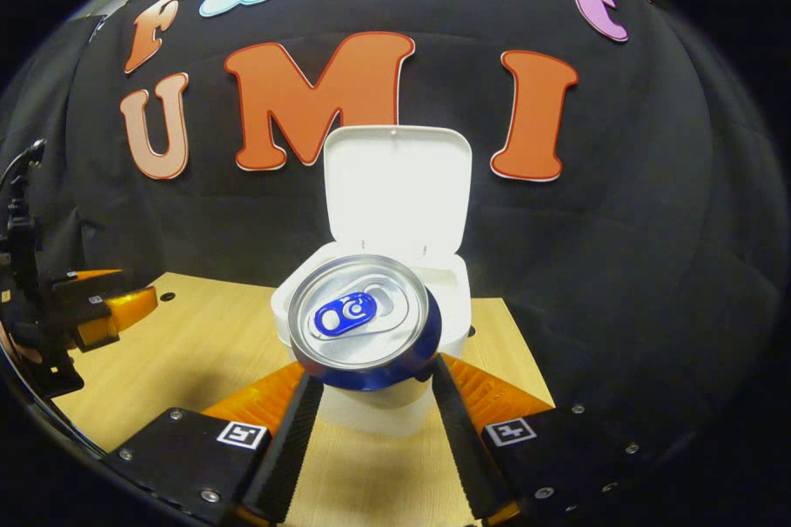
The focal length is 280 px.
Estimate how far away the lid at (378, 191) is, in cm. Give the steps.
Actual size ≈ 17.8 cm
Opposite edges: (325, 191), (469, 191)
Size in pixels = 469 - 325 = 144 px
Distance = focal length · actual size / size in pixels = 280 · 17.8 / 144 = 34.6 cm
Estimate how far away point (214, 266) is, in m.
0.688
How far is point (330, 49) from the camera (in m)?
0.357
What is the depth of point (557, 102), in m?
0.366
